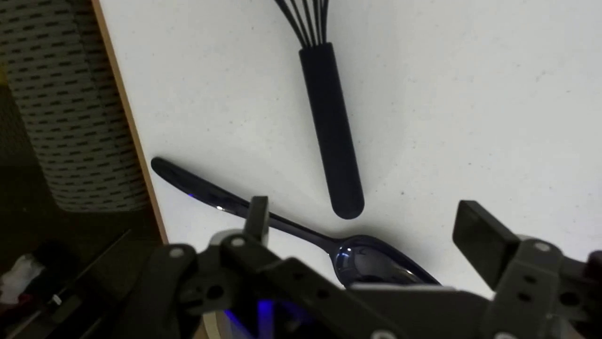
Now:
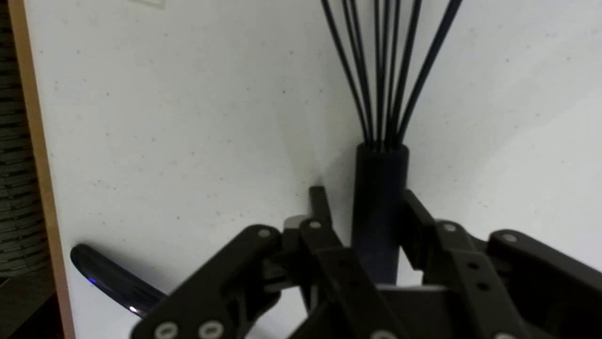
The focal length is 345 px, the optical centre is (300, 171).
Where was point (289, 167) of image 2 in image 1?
[266, 79]
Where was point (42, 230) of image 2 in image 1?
[141, 177]
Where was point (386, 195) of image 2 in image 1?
[321, 77]
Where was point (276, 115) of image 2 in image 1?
[249, 43]
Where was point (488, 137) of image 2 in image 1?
[398, 24]
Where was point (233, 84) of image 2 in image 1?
[219, 28]
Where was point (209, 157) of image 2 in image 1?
[215, 82]
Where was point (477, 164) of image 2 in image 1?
[396, 46]
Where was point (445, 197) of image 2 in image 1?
[379, 78]
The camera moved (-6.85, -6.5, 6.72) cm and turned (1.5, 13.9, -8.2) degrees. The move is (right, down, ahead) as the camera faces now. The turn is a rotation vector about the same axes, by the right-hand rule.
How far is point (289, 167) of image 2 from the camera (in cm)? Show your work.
Match in image 1: (266, 79)
Lens distortion: small
Corrected for the turn = (266, 79) rotated by (-1.5, -13.9, 8.2) degrees = (192, 74)
Parallax in x = 192 - 289 = -97 px
Pixels from centre = 192 - 300 = -108 px
Depth = (focal length · move right - pixels from centre · move ahead) / parallax = (345 · (-6.85) - (-108) · 6.72) / (-97) = (-2363.25 - (-725.76)) / (-97) = -1637.49 / (-97) = 16.9 cm
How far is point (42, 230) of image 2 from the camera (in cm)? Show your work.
Match in image 1: (141, 177)
Lens distortion: small
Corrected for the turn = (141, 177) rotated by (-1.5, -13.9, 8.2) degrees = (25, 155)
Parallax in y = 155 - 230 = -75 px
Pixels from centre = 155 - 171 = -16 px
Depth = (focal length · move down - pixels from centre · move ahead) / parallax = (345 · (-6.5) - (-16) · 6.72) / (-75) = (-2242.5 - (-107.52)) / (-75) = -2134.98 / (-75) = 28.5 cm
